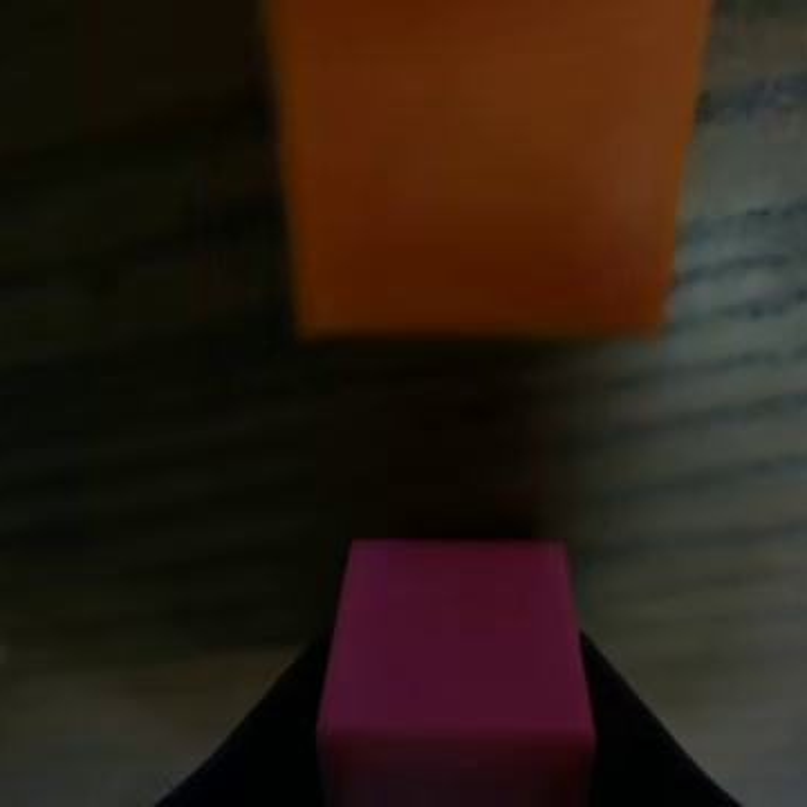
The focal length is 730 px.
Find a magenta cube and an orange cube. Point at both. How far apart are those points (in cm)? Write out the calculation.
Magenta cube: at (458, 639), depth ≈ 7.9 cm
Orange cube: at (483, 164), depth ≈ 4.7 cm
Gap across the image ≈ 4.1 cm
Depth gap = 7.9 - 4.7 = 3.2 cm
Distance = √(gap across the image² + depth gap²) = √(4.1² + 3.2²) = 5.2 cm
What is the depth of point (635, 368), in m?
0.083
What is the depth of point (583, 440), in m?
0.087
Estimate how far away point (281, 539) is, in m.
0.094
